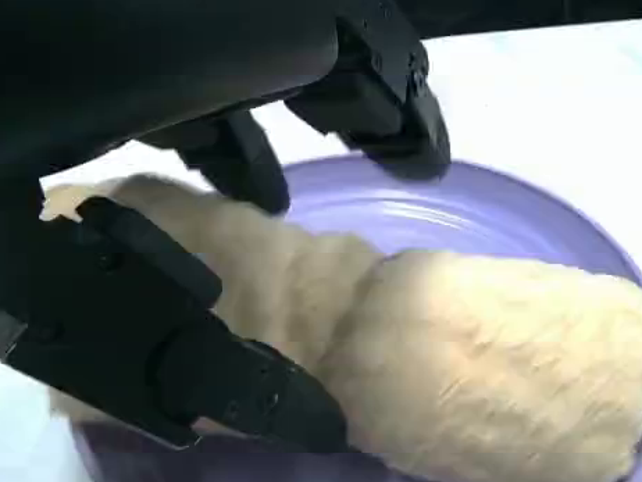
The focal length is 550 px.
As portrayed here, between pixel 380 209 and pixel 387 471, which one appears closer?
pixel 387 471

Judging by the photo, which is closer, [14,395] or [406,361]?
[406,361]

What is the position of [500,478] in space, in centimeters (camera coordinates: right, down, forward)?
(4.2, 5.6, 12.9)

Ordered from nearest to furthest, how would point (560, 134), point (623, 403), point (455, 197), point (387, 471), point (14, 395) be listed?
point (623, 403) → point (387, 471) → point (14, 395) → point (455, 197) → point (560, 134)

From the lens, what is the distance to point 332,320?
0.14 m

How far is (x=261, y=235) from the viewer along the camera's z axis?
0.15 metres

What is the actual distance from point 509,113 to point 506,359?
0.26 meters

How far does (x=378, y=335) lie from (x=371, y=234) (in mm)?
115

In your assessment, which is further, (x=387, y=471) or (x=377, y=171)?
(x=377, y=171)

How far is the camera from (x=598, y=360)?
12.6 centimetres

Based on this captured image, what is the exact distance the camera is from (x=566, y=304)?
133 millimetres

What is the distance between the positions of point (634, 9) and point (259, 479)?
760 millimetres

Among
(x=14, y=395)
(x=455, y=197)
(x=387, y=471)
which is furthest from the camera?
(x=455, y=197)

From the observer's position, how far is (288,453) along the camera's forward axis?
0.551 ft

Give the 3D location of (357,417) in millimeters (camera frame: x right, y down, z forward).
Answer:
(9, 43, 135)

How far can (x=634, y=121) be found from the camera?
0.32m

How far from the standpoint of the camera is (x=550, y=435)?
0.404 ft

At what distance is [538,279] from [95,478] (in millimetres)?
123

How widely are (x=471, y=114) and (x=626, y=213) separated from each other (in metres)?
0.13

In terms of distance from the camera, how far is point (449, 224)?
24.2cm

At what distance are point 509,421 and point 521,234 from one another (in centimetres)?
11.4

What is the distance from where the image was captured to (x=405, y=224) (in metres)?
0.25

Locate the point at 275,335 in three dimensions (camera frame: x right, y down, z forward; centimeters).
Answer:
(-1.1, 2.4, 14.2)
